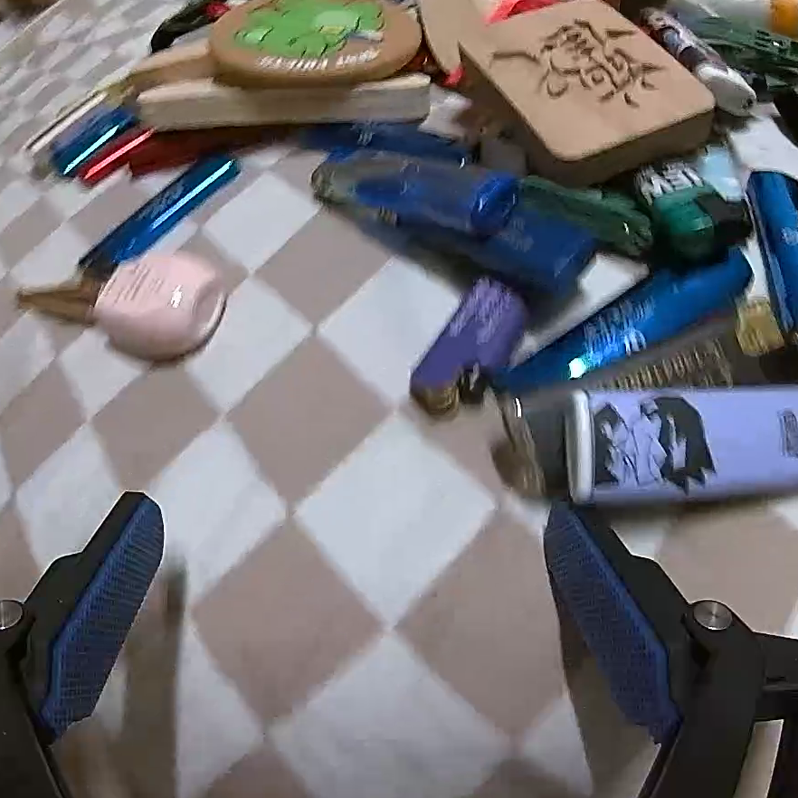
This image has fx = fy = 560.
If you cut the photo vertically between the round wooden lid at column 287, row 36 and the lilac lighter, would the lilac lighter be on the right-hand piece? yes
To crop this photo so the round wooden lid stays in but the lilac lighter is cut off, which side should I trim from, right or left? right
